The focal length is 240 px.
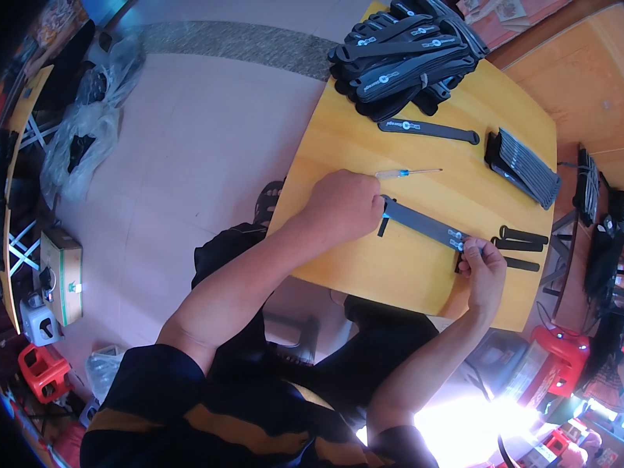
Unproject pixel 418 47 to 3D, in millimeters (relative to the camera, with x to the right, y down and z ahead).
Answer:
(141, -266, 239)

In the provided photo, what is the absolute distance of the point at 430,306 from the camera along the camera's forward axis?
1.167 ft

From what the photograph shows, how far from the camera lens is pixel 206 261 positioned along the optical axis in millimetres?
345

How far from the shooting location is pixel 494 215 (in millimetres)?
350

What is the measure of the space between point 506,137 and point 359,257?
0.35 meters

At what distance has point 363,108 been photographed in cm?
32.5

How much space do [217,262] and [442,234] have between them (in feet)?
1.17

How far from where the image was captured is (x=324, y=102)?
332 millimetres

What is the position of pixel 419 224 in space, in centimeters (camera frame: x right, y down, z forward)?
(16.6, -1.5, 34.8)

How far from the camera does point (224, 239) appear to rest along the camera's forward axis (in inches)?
15.27

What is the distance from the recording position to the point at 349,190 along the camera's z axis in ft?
0.88

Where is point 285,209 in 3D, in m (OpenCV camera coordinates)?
(-0.038, -0.034, 0.341)

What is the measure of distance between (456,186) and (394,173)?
0.386 feet

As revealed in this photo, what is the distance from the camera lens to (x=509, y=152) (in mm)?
298

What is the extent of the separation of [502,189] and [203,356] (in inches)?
22.40

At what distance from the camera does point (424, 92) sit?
31.4 centimetres

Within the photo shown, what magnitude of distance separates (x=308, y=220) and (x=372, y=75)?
22.6cm

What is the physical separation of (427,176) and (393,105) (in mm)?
126
